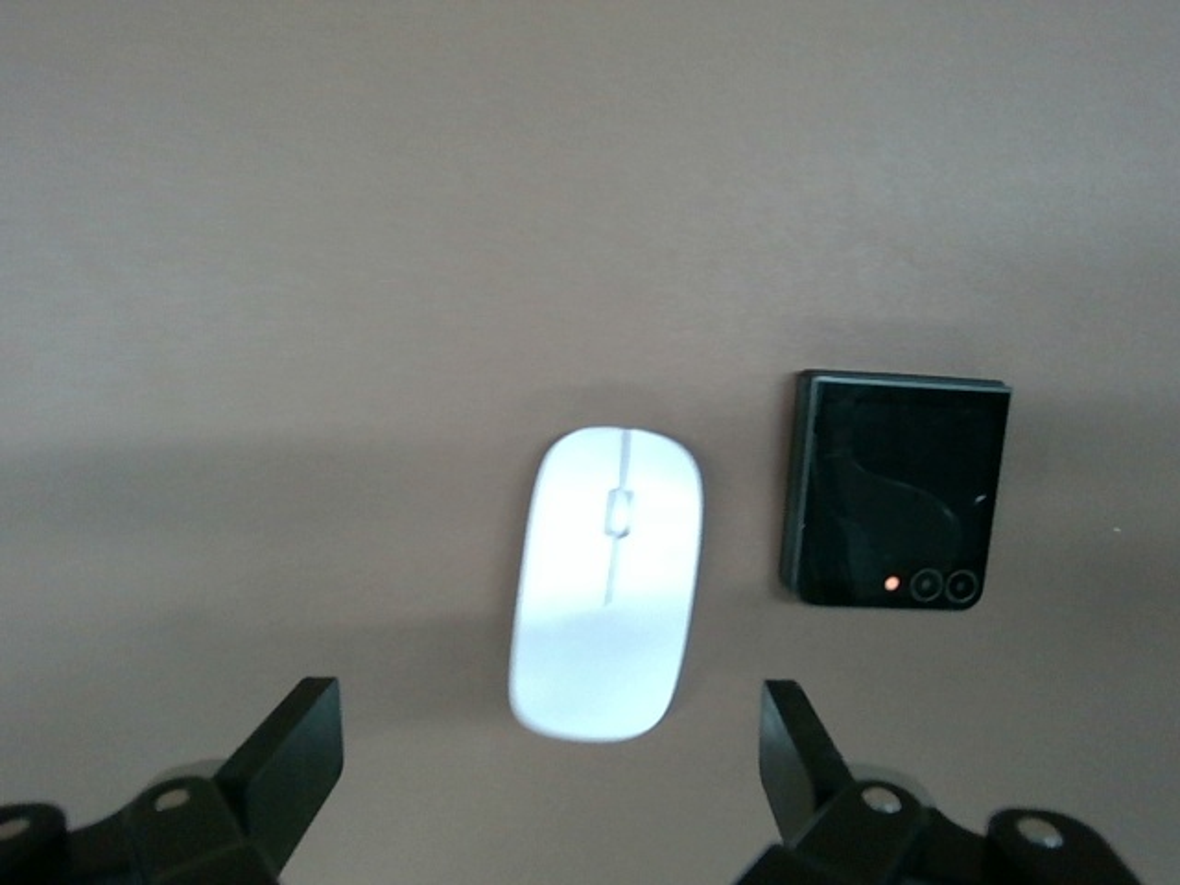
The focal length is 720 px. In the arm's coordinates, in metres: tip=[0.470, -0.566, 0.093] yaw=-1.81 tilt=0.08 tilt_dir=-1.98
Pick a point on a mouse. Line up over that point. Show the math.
Mouse: at (607, 579)
Going straight down, the gripper lands at: (548, 619)
Gap right in the image: about 0.019 m
Gap up in the image: about 0.013 m
Image right, in the arm's axes = (cos(yaw), sin(yaw)) = (cos(-1.81), sin(-1.81)) = (-0.237, -0.972)
Image up, in the arm's axes = (-sin(yaw), cos(yaw)) = (0.972, -0.237)
Move = gap right * image right + gap up * image up = 0.019 * (-0.237, -0.972) + 0.013 * (0.972, -0.237) = (0.008, -0.022) m
Goal = tip + move = (0.470, -0.566) + (0.008, -0.022) = (0.478, -0.588) m
Length of the move = sqrt(0.008^2 + (-0.022)^2) = 0.023 m
Already lined up (within 0.02 m)? 0.023 >= 0.02, so no
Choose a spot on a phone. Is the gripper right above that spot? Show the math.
Phone: at (898, 485)
Going straight down, the gripper lands at: (548, 619)
Gap right in the image: about 0.122 m
Gap up in the image: about 0.038 m
Image right, in the arm's axes = (cos(yaw), sin(yaw)) = (cos(-1.81), sin(-1.81)) = (-0.237, -0.972)
Image up, in the arm's axes = (-sin(yaw), cos(yaw)) = (0.972, -0.237)
Move = gap right * image right + gap up * image up = 0.122 * (-0.237, -0.972) + 0.038 * (0.972, -0.237) = (0.008, -0.128) m
Goal = tip + move = (0.470, -0.566) + (0.008, -0.128) = (0.478, -0.694) m
Length of the move = sqrt(0.008^2 + (-0.128)^2) = 0.128 m
Lined up (within 0.02 m)? 0.128 >= 0.02, so no
